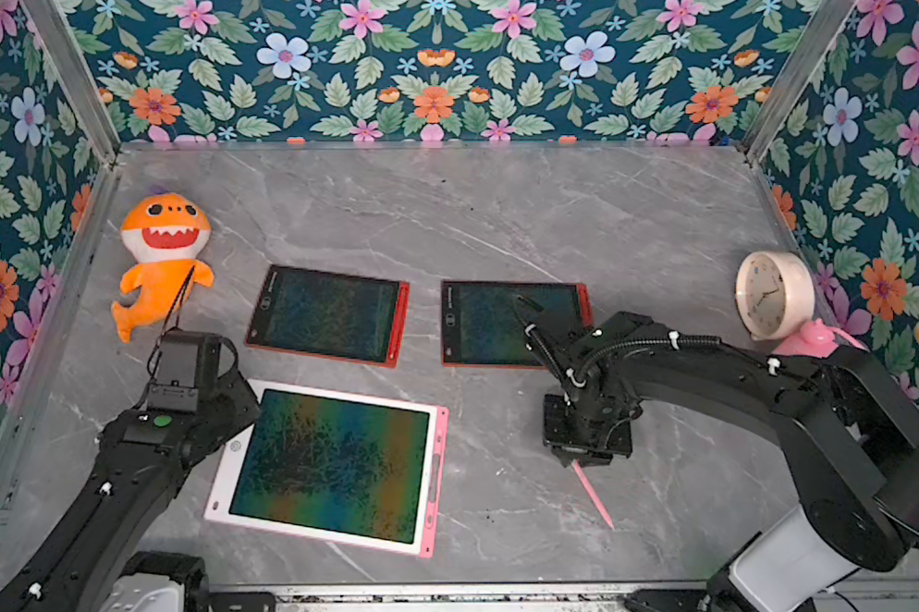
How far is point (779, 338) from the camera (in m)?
0.92
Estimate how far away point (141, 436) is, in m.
0.60
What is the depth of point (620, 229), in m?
1.12
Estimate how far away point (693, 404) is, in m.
0.58
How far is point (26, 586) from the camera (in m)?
0.45
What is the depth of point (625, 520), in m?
0.83
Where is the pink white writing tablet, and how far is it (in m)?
(363, 469), 0.866 m
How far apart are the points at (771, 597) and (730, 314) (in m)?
0.47
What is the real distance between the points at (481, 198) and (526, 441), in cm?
41.9
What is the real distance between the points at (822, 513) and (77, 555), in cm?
52.6
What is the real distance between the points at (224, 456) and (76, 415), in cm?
22.0
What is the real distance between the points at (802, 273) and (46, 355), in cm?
109.0
